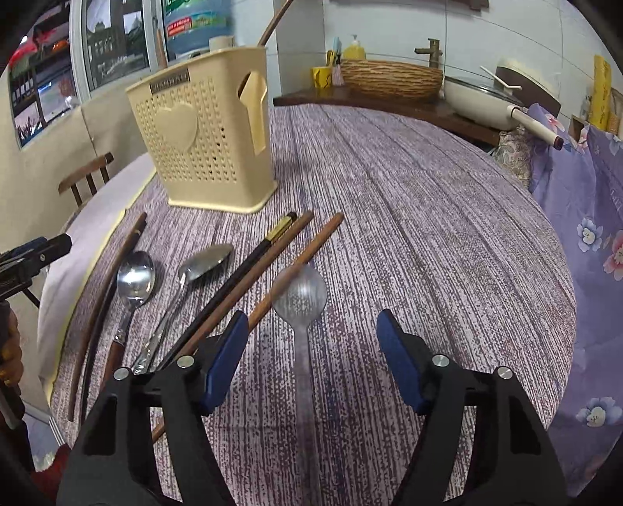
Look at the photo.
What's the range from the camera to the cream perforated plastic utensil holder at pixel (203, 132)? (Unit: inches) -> About 6.7 in.
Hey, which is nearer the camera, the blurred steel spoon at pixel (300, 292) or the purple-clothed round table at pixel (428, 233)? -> The blurred steel spoon.
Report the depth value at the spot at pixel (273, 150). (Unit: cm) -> About 34.1 cm.
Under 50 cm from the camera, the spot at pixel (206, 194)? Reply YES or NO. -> YES.
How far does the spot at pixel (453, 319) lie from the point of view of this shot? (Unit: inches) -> About 5.4 in.
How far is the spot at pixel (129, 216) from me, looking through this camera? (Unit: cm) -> About 24.6 cm.
